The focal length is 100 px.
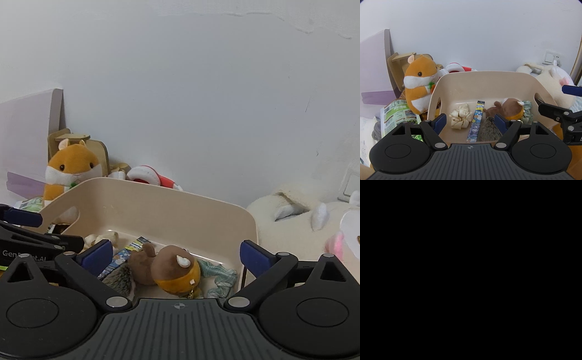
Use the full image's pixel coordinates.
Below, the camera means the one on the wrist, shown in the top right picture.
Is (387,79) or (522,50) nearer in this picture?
(387,79)

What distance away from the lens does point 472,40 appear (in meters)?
0.401

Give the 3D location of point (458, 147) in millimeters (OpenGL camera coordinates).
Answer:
(-8, -37, -59)

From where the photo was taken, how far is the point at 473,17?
0.336 metres

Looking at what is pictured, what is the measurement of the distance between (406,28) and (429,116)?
0.405 meters

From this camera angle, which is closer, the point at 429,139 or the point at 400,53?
the point at 429,139

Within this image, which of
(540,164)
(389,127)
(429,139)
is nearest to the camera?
(540,164)

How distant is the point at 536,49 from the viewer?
0.428 metres

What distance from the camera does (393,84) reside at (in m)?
0.393

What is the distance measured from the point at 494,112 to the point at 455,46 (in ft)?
1.031

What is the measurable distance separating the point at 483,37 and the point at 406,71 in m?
0.324

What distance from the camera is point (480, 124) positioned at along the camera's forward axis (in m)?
0.268

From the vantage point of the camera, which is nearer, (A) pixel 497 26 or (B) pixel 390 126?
(B) pixel 390 126

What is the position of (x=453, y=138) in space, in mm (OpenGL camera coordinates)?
(-47, -132, -257)

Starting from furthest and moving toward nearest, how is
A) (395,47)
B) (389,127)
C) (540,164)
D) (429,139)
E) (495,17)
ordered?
(395,47) → (495,17) → (389,127) → (429,139) → (540,164)

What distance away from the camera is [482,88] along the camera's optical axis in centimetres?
33.2

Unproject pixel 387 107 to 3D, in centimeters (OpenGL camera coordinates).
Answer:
(-31.5, -6.6, -29.5)

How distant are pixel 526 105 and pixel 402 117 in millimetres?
397

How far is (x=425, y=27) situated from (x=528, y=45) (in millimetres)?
483

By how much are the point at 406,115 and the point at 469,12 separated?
1.435ft

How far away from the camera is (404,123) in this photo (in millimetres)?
84

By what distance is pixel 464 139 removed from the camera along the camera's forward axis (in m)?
0.256

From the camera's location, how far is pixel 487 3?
11.65 inches
